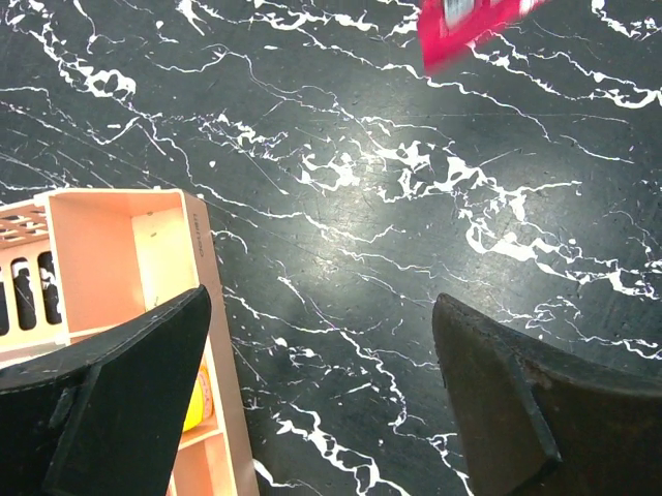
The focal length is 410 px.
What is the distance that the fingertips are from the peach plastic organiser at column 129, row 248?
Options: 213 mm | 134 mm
213 mm

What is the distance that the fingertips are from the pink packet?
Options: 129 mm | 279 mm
129 mm

